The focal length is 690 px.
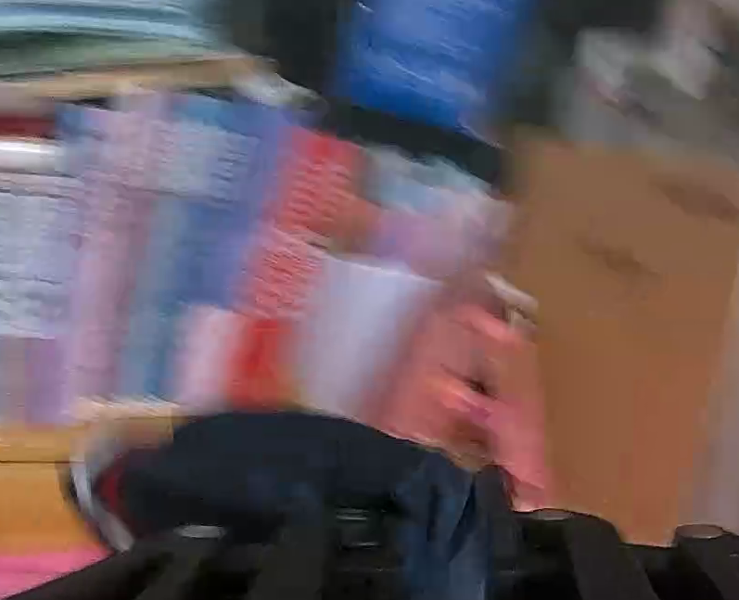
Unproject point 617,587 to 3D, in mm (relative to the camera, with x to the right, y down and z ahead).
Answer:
(28, 33, 71)

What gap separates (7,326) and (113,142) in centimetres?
13.5

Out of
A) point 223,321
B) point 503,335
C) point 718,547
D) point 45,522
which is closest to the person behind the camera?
point 718,547

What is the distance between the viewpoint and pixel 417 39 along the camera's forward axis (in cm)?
44.2

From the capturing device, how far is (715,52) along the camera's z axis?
0.406 metres

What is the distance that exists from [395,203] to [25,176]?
237 millimetres

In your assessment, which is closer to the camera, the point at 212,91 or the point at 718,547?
the point at 718,547

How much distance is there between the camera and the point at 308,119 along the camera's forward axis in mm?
471

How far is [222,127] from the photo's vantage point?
45.6 centimetres

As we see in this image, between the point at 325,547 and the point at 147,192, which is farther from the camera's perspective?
the point at 147,192

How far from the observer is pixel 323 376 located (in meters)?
0.450

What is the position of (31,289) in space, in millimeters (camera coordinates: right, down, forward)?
(-218, -8, 407)

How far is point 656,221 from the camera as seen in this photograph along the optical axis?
15.01 inches

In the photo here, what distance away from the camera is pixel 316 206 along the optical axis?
0.471 metres

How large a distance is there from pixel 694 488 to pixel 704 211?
162mm

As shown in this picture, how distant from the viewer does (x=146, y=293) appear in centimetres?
46.3

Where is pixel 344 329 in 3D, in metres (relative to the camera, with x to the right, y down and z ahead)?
(-0.016, 0.018, 0.436)

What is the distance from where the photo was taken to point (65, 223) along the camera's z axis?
412 millimetres

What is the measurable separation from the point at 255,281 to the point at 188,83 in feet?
0.481

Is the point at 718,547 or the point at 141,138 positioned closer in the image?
the point at 718,547

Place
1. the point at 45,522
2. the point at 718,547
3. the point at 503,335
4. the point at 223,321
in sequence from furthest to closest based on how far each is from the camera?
1. the point at 223,321
2. the point at 45,522
3. the point at 503,335
4. the point at 718,547

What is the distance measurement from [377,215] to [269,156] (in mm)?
95

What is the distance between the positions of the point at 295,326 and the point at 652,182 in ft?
0.832
